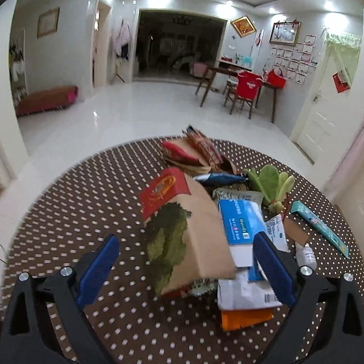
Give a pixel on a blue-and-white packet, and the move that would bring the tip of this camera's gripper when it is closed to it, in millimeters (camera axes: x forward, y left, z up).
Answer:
[239,221], offset (34, -54, 0)

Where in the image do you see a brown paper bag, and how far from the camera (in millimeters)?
[184, 224], 108 millimeters

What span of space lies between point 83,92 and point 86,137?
1.583 m

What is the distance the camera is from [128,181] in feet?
0.768

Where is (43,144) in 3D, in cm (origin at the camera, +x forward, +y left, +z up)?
(146.0, 155.4, 43.6)

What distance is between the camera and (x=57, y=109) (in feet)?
7.346

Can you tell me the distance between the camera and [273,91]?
2.584m

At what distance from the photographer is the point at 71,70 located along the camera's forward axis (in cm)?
211.0

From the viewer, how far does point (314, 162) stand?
2.035 meters

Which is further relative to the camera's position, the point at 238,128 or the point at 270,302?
the point at 238,128

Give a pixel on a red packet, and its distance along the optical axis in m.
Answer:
(192, 152), 0.240 m

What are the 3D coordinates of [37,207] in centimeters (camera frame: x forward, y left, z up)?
(17.0, 19.4, -3.2)

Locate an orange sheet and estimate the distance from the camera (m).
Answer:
(245, 316), 0.108 m

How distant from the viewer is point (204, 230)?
4.38 inches

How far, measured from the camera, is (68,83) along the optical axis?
7.405 ft

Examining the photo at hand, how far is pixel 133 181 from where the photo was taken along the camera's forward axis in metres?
0.235

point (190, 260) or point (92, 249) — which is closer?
point (190, 260)

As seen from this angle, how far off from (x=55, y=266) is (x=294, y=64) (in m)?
3.597

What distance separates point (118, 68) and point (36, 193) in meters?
3.872

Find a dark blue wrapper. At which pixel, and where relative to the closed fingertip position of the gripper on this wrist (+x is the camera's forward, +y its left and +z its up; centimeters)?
[219, 178], offset (8.0, -4.3, 4.4)

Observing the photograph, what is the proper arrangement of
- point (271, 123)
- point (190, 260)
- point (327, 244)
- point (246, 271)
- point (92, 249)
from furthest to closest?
point (271, 123)
point (327, 244)
point (92, 249)
point (246, 271)
point (190, 260)

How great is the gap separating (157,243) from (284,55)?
12.615 ft
